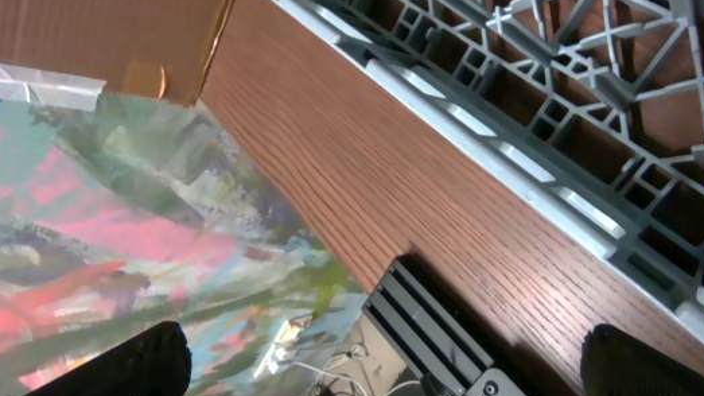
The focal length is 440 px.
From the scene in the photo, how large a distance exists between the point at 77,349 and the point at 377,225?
663 millimetres

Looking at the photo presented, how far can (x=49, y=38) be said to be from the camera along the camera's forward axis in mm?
439

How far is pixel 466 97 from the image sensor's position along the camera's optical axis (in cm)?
27.7

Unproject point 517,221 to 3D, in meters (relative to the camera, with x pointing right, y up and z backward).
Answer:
(0.115, -0.016, -0.297)

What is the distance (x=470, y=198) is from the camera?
32.0 cm

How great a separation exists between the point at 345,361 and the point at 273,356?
41.7 cm

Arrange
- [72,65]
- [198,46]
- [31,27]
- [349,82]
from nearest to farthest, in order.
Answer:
[349,82]
[31,27]
[72,65]
[198,46]

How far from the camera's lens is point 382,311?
0.352 m

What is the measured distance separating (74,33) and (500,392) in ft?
1.647

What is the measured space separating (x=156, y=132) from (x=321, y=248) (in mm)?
524

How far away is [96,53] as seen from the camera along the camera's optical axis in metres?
0.472

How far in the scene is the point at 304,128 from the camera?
437 millimetres

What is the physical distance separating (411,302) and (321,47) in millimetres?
252

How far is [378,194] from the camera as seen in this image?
14.84 inches

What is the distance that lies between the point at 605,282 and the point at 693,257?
54 millimetres

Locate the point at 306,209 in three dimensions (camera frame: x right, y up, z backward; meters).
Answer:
(-0.044, -0.011, -0.436)

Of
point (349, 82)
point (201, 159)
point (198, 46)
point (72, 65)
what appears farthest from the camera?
point (201, 159)

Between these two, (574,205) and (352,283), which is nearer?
(574,205)

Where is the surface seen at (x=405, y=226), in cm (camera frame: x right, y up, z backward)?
(4.5, -2.4, -35.9)

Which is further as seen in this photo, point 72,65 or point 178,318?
point 178,318

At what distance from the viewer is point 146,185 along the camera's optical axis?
624 mm

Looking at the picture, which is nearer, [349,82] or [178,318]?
[349,82]

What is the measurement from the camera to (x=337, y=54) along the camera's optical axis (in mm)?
408
